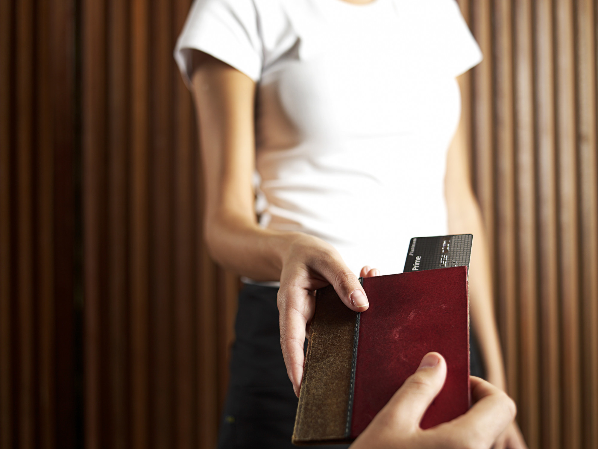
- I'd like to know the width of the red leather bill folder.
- In reality, the red leather bill folder is 12.8 cm wide.
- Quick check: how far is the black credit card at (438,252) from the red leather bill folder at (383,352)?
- Going straight from the black credit card at (438,252) to the red leather bill folder at (383,352) covers 10.6 cm.
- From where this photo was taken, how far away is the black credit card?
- Seen from the camera, the black credit card lies at a depth of 42.6 cm.
